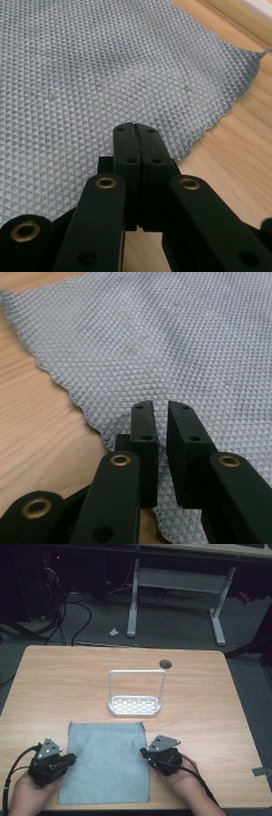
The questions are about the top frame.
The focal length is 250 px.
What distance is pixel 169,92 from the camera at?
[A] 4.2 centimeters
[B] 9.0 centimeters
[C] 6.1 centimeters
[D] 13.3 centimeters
D
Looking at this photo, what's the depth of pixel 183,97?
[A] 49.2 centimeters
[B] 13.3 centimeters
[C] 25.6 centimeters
B
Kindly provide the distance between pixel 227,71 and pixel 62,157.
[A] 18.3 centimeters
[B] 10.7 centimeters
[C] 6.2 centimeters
B
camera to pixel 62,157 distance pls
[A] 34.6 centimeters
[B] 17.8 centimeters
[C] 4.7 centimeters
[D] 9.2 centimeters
D
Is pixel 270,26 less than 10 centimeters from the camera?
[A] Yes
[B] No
B
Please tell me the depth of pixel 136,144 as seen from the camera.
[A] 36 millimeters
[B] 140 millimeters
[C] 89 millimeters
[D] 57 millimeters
C
